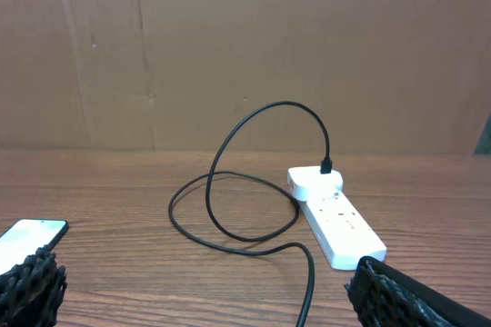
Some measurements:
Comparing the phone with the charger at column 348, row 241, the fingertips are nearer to the charger.
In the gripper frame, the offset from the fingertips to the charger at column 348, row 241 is 154 mm right, 149 mm down and 196 mm forward.
